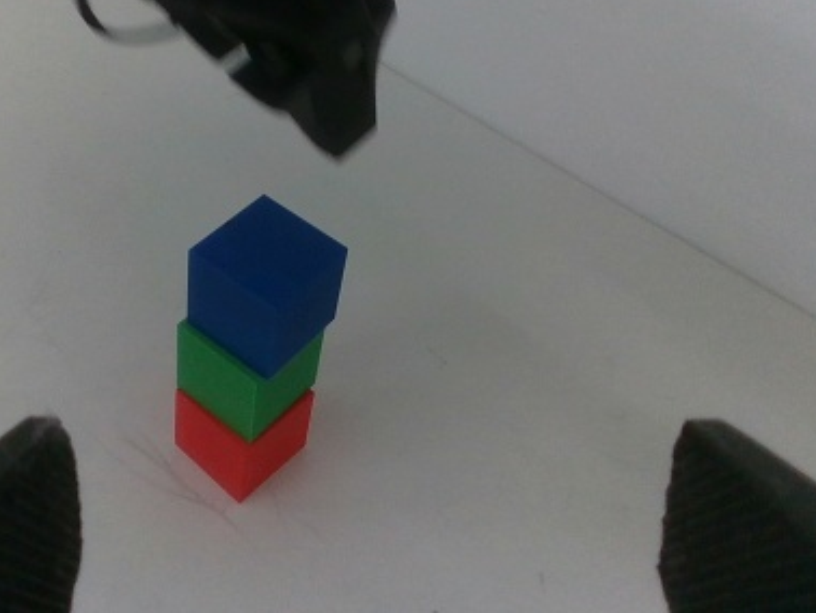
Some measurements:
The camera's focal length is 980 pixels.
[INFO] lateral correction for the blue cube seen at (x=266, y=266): 3.3 centimeters to the left.
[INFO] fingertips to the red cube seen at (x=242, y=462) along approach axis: 31.6 centimeters.
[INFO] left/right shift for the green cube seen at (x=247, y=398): 4.4 centimeters to the left.
